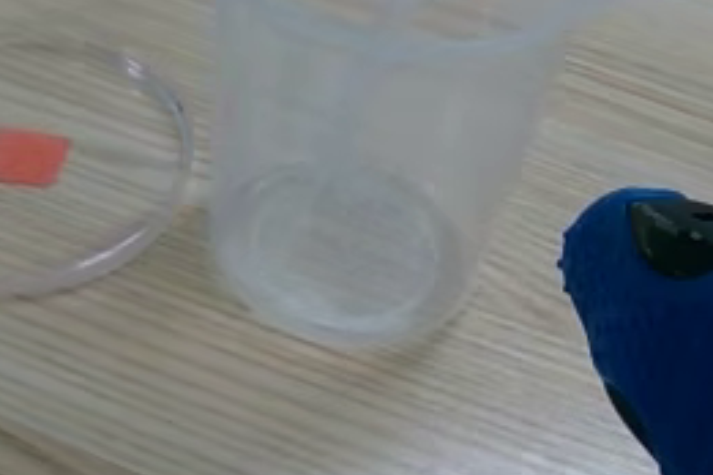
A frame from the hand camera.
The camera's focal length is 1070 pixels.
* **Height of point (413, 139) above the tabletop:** 71mm.
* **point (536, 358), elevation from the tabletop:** 0mm.
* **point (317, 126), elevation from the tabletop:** 68mm.
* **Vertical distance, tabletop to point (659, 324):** 126mm.
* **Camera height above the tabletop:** 207mm.
